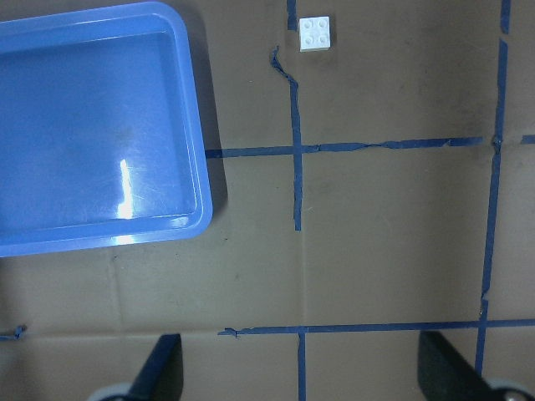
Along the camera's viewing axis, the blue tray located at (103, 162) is nineteen inches out.
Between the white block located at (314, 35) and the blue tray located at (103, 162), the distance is eleven inches.
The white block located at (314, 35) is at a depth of seventeen inches.
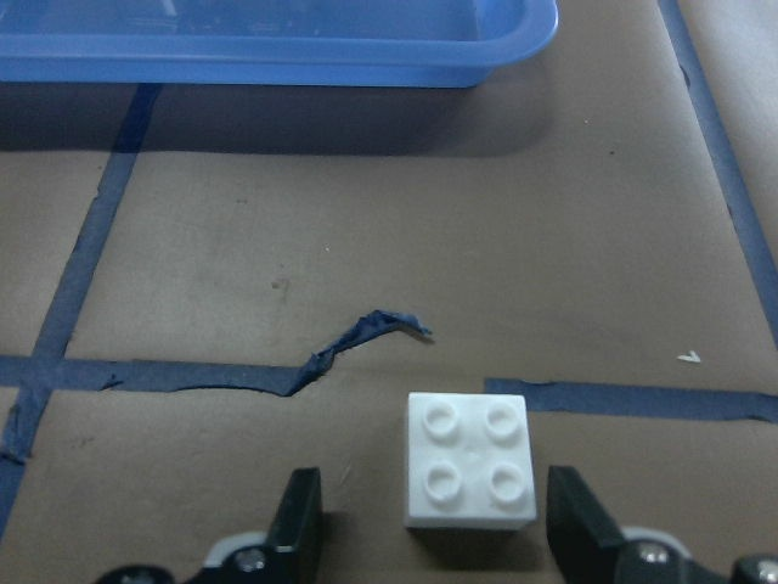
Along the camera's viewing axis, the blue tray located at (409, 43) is eight inches out.
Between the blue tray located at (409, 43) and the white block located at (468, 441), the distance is six inches.
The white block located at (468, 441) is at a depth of six inches.
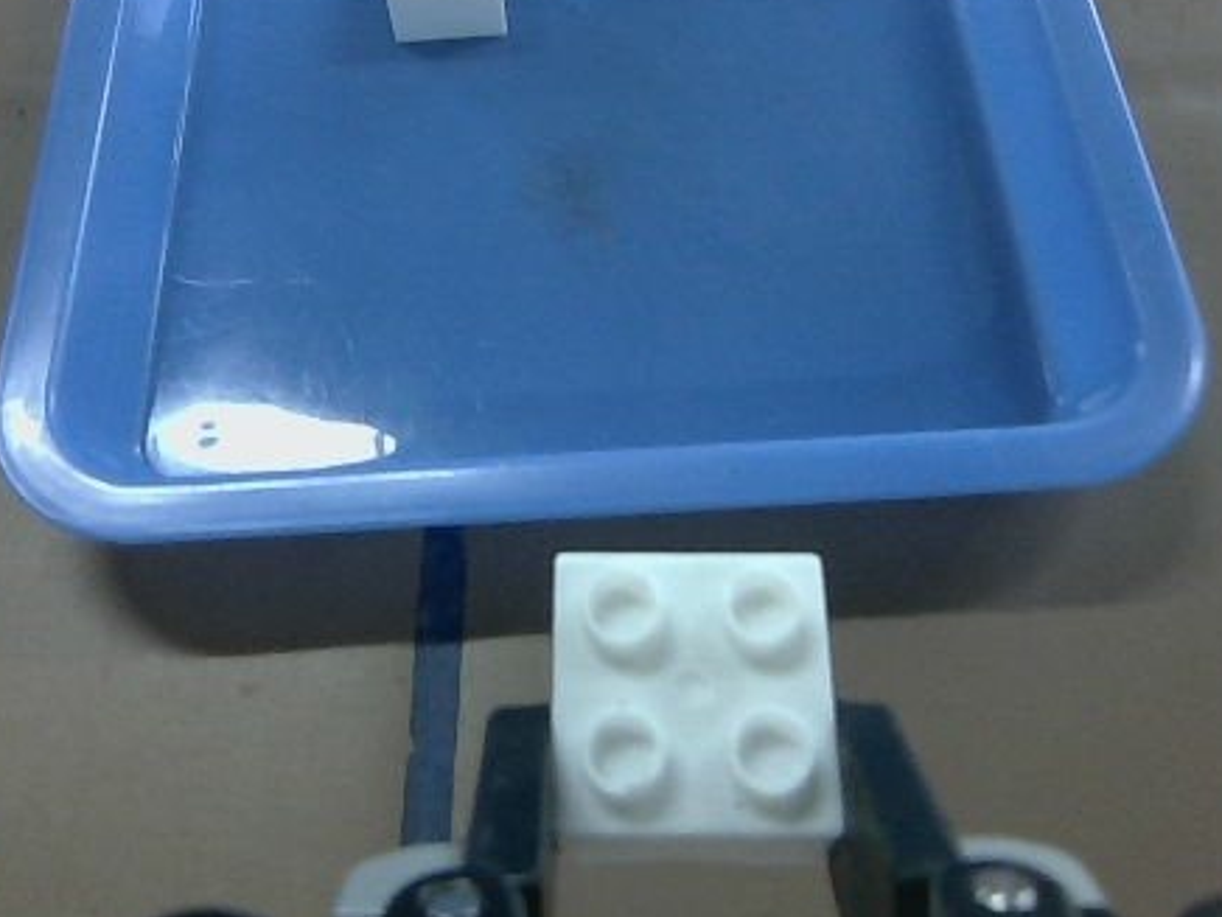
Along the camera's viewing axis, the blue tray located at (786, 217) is thirteen inches out.
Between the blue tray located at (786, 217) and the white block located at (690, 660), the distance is eight inches.
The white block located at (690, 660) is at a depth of six inches.
